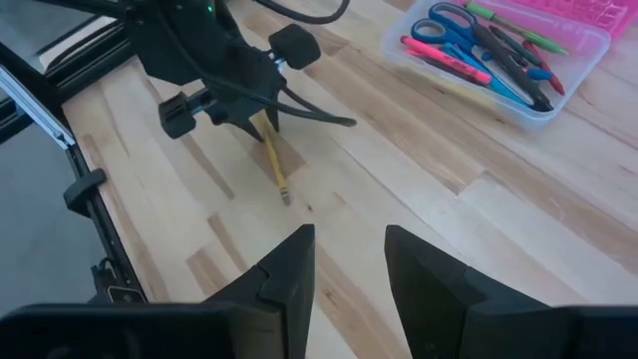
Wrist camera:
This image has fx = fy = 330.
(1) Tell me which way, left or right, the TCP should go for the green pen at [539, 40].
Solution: right
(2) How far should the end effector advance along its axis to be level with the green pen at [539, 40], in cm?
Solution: 31.8
